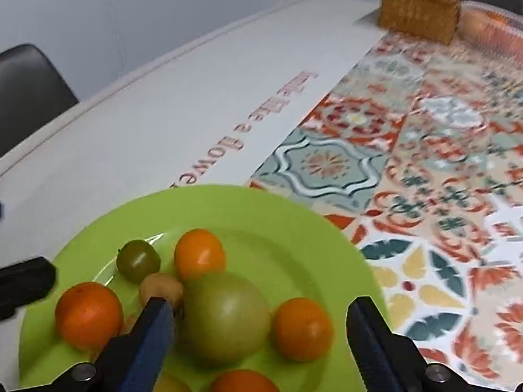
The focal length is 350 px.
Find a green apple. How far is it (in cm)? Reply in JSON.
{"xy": [227, 313], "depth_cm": 15.5}
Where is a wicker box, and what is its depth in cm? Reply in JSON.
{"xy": [418, 8], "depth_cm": 55.5}
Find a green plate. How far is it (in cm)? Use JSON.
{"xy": [278, 244], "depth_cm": 23.0}
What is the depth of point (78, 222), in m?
0.27
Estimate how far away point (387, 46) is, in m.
0.55
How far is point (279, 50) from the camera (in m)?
0.52
